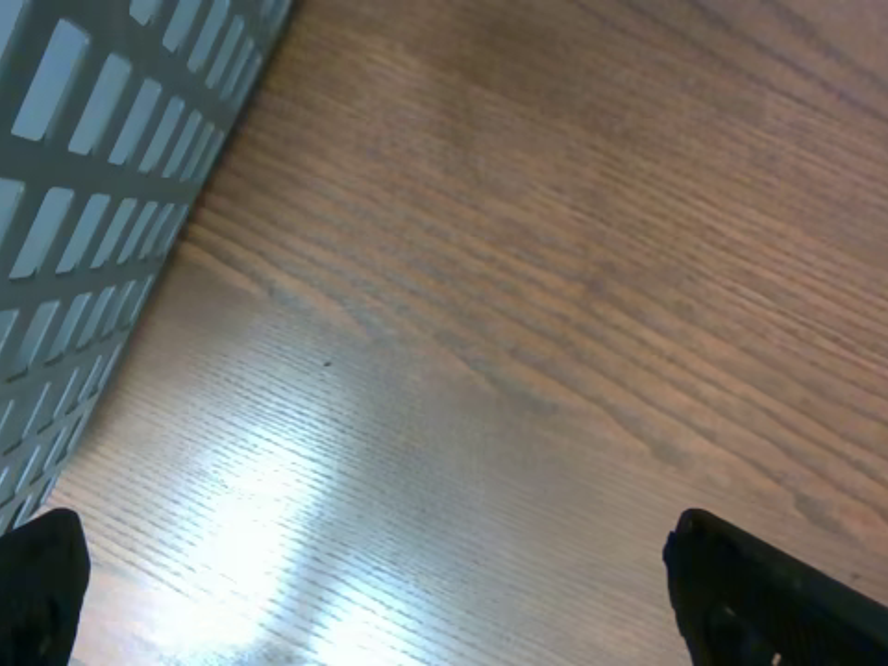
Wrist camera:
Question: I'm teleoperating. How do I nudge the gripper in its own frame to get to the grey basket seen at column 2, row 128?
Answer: 3.0 in to the left, 2.2 in up, 2.3 in forward.

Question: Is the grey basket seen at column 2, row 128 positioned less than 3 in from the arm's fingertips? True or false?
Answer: False.

